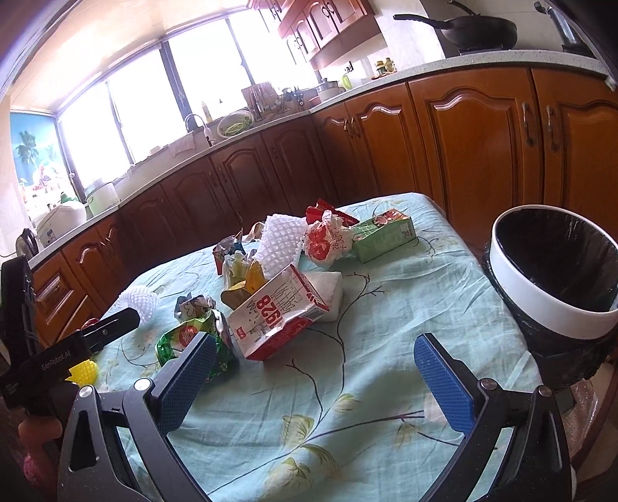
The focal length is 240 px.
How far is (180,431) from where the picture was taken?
152mm

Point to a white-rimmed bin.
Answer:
[556, 305]

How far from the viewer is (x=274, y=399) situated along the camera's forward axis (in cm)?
16.8

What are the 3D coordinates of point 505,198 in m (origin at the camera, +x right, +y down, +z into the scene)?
(0.542, -0.190, 0.494)

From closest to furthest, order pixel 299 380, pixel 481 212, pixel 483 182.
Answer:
pixel 299 380 < pixel 483 182 < pixel 481 212

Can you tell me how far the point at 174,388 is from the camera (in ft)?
0.220

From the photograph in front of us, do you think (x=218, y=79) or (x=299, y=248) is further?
(x=218, y=79)

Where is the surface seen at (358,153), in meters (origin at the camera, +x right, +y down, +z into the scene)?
(0.227, -0.572, 1.111)

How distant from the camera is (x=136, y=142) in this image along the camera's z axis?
1439 mm

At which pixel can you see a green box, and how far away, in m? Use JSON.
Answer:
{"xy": [382, 232], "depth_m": 0.277}

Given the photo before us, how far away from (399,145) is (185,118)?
1.653 metres

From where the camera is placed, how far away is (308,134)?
4.467 ft

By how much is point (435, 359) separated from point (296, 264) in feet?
0.696

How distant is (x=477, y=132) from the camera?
18.36 inches

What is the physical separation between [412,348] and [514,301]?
105 millimetres

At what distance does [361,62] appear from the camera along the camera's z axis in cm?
125.4

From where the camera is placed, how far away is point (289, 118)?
1279 mm

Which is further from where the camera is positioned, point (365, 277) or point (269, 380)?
point (365, 277)

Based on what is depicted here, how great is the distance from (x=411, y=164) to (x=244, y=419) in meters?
0.934
